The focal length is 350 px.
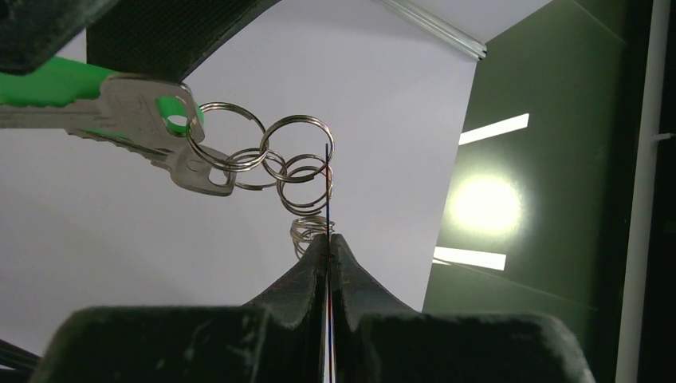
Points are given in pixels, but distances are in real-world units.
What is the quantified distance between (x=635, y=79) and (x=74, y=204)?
214.2 cm

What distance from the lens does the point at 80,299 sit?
57.3 centimetres

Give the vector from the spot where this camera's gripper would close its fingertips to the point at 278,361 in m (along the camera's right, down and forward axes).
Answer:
(-0.004, 0.001, -0.105)

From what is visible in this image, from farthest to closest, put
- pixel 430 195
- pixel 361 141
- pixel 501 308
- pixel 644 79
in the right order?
pixel 644 79 → pixel 501 308 → pixel 430 195 → pixel 361 141

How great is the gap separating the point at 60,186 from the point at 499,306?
1.229 metres

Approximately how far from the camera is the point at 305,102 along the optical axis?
76.4 centimetres

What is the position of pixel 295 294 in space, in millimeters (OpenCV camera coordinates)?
(-10, 24, 84)

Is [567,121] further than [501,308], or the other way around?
[567,121]

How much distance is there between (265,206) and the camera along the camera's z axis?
0.711 m

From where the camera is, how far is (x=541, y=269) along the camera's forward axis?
1243 mm

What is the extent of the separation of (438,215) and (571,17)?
1222 millimetres

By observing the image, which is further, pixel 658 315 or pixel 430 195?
pixel 658 315

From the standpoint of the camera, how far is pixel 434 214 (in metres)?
0.877

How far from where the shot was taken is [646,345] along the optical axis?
127.9cm

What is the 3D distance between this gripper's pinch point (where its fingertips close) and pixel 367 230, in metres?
0.657

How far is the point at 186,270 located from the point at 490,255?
0.953m

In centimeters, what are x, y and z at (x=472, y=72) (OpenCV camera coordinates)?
(37.9, -34.4, 97.1)

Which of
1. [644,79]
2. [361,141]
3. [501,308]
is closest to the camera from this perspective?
[361,141]

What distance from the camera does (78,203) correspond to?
582 mm

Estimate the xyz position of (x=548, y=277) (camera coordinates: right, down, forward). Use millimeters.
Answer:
(774, 306, 1256)

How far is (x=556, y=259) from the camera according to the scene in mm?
1279

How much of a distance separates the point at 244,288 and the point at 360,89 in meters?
0.516

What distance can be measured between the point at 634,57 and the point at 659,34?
4.77 inches

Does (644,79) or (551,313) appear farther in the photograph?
(644,79)

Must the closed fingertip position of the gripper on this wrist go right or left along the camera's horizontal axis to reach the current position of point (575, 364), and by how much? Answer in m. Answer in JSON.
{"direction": "right", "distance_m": 0.025}

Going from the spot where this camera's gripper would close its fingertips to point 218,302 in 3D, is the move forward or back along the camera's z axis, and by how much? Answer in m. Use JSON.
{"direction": "forward", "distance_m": 0.512}

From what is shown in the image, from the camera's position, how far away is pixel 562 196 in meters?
1.324
